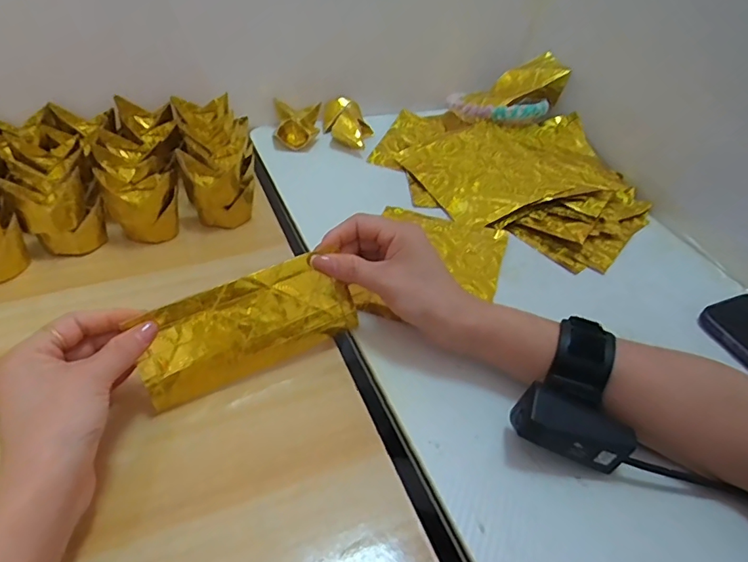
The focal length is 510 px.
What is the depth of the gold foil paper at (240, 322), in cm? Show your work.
Endpoints: (137, 369), (346, 286)
Real size ≈ 15.5 cm
Size in the image = √((346 - 137)² + (369 - 286)²) = 225 px
Depth = focal length · real size / size in the image = 510 · 15.5 / 225 = 35.1 cm
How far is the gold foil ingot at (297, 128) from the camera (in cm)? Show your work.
Endpoints: (274, 99), (309, 146)
Real size ≈ 6.8 cm
Size in the image = √((309 - 274)² + (146 - 99)²) = 59 px
Depth = focal length · real size / size in the image = 510 · 6.8 / 59 = 58.8 cm
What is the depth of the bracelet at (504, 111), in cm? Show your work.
Endpoints: (447, 104), (549, 111)
Real size ≈ 12.8 cm
Size in the image = √((549 - 447)² + (111 - 104)²) = 102 px
Depth = focal length · real size / size in the image = 510 · 12.8 / 102 = 64.0 cm
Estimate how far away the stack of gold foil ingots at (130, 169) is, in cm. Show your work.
Endpoints: (136, 104), (133, 241)
Real size ≈ 13.1 cm
Size in the image = √((136 - 133)² + (241 - 104)²) = 137 px
Depth = focal length · real size / size in the image = 510 · 13.1 / 137 = 48.8 cm
